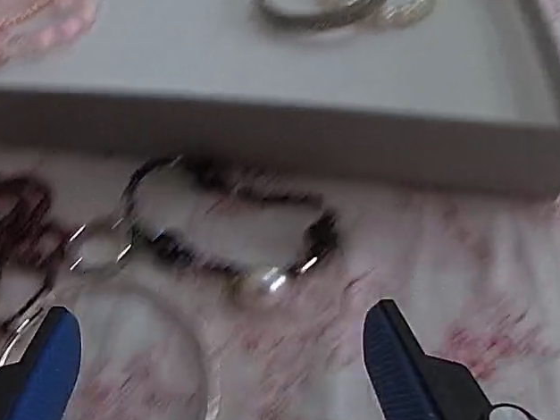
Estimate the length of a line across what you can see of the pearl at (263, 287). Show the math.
Real size ≈ 1.6 cm
Edge pixels: (230, 287), (285, 287)
Size in pixels = 285 - 230 = 55 px
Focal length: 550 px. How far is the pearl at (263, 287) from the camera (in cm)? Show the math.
Distance = focal length * real size / size in pixels = 550 * 1.6 / 55 = 16.0 cm
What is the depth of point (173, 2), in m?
0.291
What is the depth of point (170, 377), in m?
0.148
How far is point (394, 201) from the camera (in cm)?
18.4
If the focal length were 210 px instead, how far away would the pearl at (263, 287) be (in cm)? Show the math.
Distance = focal length * real size / size in pixels = 210 * 1.6 / 55 = 6.1 cm
